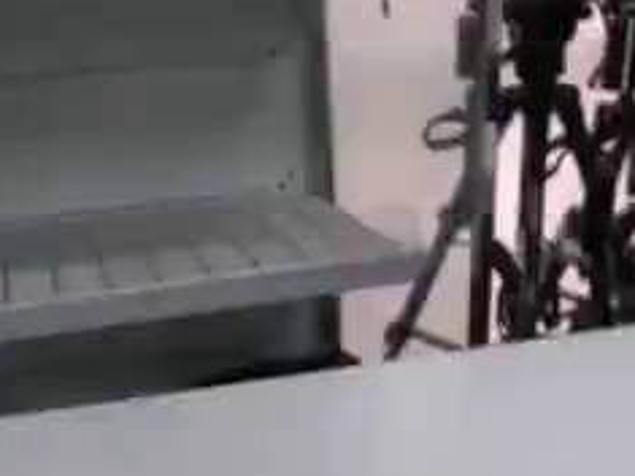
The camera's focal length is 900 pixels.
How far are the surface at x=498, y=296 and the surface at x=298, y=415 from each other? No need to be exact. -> approx. 3 feet
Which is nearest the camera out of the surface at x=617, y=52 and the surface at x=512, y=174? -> the surface at x=617, y=52
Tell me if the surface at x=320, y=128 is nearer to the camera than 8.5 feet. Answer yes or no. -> yes
